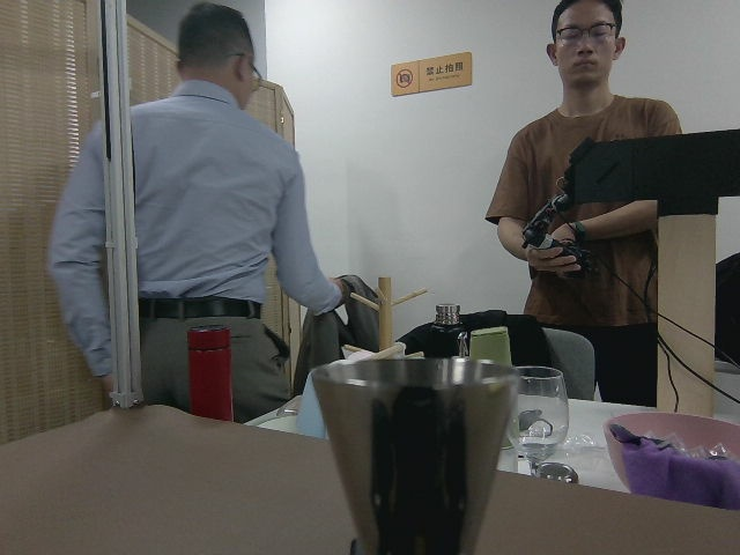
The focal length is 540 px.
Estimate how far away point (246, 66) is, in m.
1.221
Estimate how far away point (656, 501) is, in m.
0.500
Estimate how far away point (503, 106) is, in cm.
244.2
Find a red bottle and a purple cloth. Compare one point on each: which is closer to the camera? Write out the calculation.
Red bottle: at (209, 370), depth ≈ 80.3 cm
Purple cloth: at (675, 476), depth ≈ 60.4 cm
Comparison: 60.4 < 80.3
Answer: purple cloth
